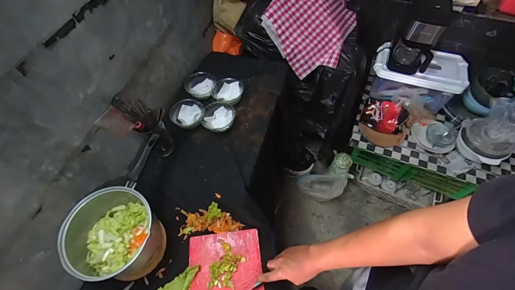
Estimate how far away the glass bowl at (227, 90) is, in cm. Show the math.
Opposite edges: (214, 86), (242, 95)
Actual span ~ 10.2 cm
Span in pixels = sqrt((242 - 214)**2 + (95 - 86)**2) = 29 px
Focal length ~ 240 px
Depth = focal length * actual span / span in pixels = 240 * 10.2 / 29 = 84.4 cm
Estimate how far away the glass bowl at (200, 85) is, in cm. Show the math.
Opposite edges: (184, 84), (215, 84)
Actual span ~ 11.1 cm
Span in pixels = 215 - 184 = 31 px
Depth = focal length * actual span / span in pixels = 240 * 11.1 / 31 = 85.9 cm
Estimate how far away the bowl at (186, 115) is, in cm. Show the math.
Opposite edges: (169, 113), (203, 113)
Actual span ~ 11.5 cm
Span in pixels = 203 - 169 = 34 px
Depth = focal length * actual span / span in pixels = 240 * 11.5 / 34 = 81.2 cm
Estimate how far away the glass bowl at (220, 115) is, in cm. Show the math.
Opposite edges: (202, 117), (235, 117)
Actual span ~ 10.6 cm
Span in pixels = 235 - 202 = 33 px
Depth = focal length * actual span / span in pixels = 240 * 10.6 / 33 = 77.1 cm
